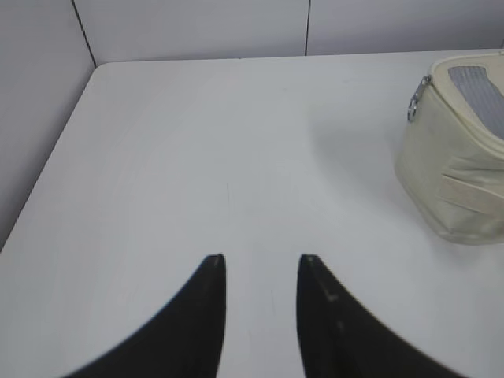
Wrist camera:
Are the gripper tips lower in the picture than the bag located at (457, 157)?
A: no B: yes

B

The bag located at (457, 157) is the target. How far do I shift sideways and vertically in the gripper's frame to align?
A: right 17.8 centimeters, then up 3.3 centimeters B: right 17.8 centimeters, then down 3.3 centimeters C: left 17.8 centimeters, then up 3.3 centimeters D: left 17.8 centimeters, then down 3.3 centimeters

B

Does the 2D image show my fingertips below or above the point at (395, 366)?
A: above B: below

A

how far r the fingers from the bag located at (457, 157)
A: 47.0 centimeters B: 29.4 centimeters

B

